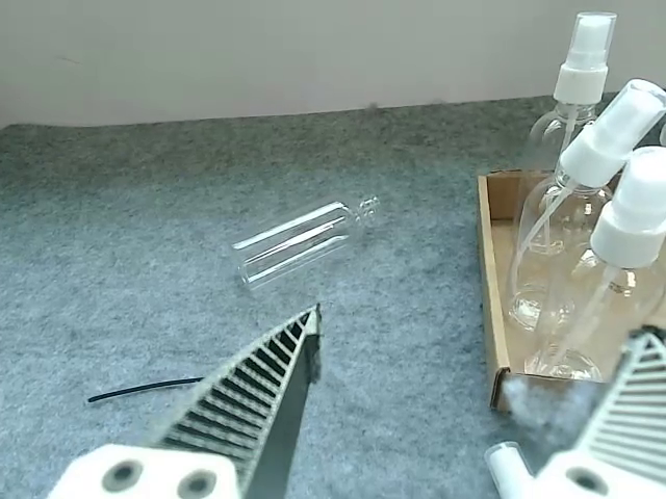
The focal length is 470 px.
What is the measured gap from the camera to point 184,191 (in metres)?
0.418

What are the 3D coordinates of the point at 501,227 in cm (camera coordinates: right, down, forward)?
(12.0, -1.6, 33.6)

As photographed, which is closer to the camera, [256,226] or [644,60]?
[256,226]

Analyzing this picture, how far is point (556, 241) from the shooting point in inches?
9.74

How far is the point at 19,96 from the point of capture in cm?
51.4

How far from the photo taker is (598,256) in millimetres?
187

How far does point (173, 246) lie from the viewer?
36.9cm

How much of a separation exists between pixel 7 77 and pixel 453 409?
1.807ft

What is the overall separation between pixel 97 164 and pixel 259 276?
0.249 m

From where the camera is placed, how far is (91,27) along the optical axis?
454 mm

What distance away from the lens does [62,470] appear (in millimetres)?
253

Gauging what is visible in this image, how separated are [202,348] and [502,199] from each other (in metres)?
0.226

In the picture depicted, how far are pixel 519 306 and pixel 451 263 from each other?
0.177ft

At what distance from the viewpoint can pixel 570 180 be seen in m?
0.220

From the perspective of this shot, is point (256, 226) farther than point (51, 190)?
No

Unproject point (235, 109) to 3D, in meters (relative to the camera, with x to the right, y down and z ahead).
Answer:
(-0.102, -0.148, 0.496)

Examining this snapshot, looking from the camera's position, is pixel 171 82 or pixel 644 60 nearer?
pixel 644 60
